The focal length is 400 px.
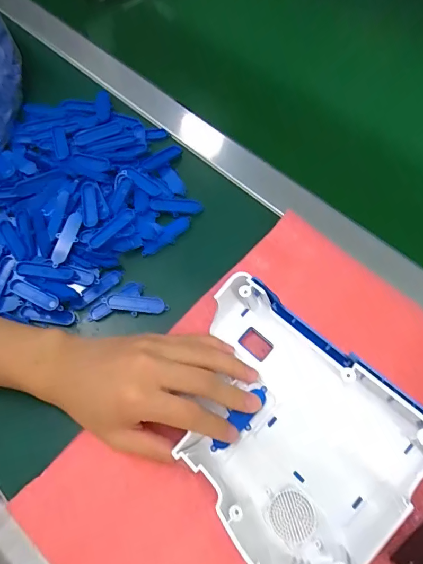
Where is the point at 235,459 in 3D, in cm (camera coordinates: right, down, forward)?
(1.8, 13.3, 29.8)

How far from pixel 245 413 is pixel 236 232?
0.192 metres

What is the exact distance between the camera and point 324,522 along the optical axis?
27.0cm

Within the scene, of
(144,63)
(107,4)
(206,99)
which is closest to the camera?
(107,4)

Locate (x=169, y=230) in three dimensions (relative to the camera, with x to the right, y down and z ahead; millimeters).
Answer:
(-42, -51, 394)

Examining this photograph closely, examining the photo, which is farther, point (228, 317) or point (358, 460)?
point (228, 317)

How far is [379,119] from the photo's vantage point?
3.020 ft

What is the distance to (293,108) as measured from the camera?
1.106 metres

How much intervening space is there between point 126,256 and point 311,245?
0.174 m

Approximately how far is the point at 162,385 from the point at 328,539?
15.1 centimetres

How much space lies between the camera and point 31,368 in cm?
30.2

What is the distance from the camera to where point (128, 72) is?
535 millimetres

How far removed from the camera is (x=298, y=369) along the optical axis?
0.315 metres

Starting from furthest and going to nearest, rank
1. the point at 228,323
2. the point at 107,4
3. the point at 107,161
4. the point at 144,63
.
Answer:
the point at 144,63, the point at 107,4, the point at 107,161, the point at 228,323

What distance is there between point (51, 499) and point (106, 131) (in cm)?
35.6

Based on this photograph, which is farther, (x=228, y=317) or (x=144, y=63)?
(x=144, y=63)

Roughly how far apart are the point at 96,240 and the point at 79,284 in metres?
0.044

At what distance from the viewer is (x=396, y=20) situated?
77.8 cm

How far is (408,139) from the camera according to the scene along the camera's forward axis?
91.8 cm

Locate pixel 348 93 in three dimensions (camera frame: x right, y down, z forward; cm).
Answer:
(33.6, -46.3, 97.9)

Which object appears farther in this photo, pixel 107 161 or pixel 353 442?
pixel 107 161

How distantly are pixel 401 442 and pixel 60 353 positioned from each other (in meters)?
0.255

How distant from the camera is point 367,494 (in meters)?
0.268
